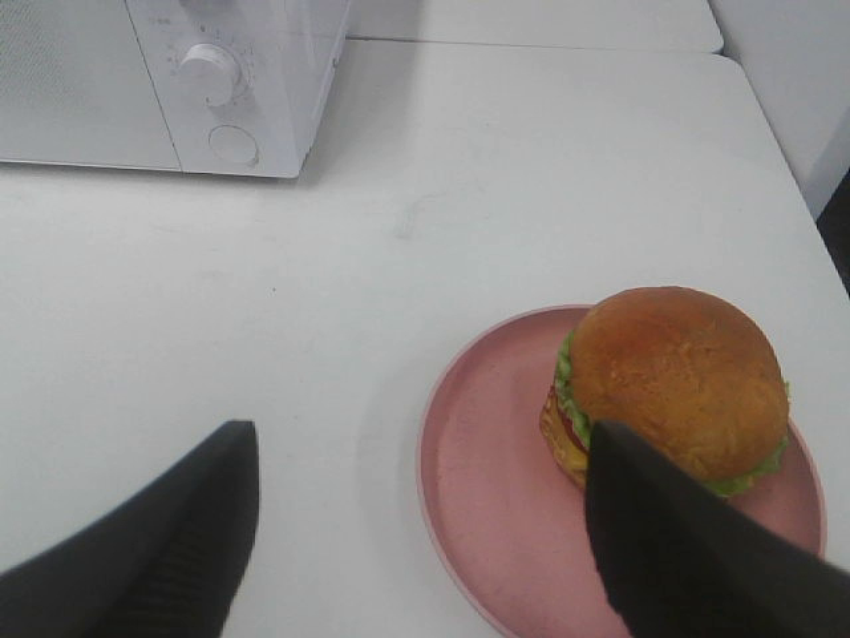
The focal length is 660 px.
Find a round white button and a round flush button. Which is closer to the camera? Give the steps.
Round white button: at (210, 73), depth ≈ 43.4 cm
Round flush button: at (231, 142), depth ≈ 49.5 cm
Compare the depths: 43.4 < 49.5
Closer to the camera: round white button
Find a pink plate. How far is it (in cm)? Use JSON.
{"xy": [502, 511], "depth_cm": 34.7}
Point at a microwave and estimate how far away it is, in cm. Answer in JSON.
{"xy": [161, 85], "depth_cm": 46.2}
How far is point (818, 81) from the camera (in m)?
0.548
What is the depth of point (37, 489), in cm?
36.0
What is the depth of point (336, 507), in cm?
35.4
